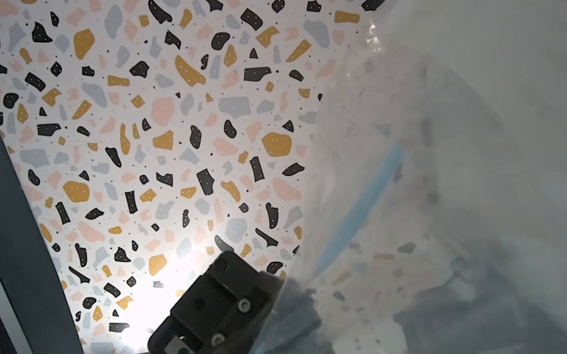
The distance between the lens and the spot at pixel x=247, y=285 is 0.179 m.
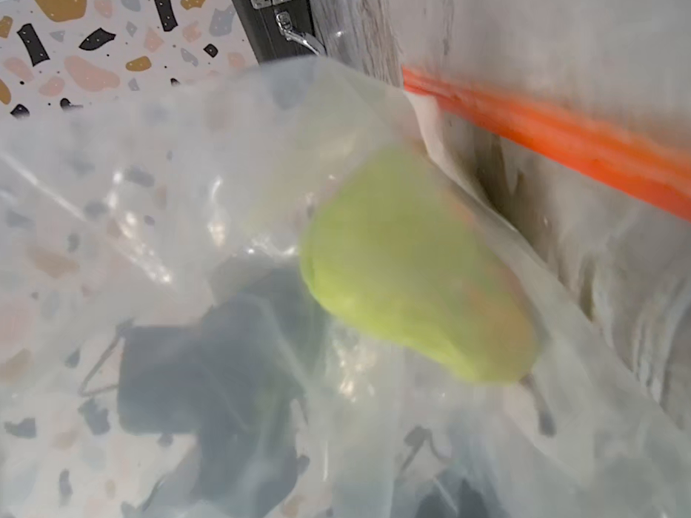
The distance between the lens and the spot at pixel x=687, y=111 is 0.064 m.
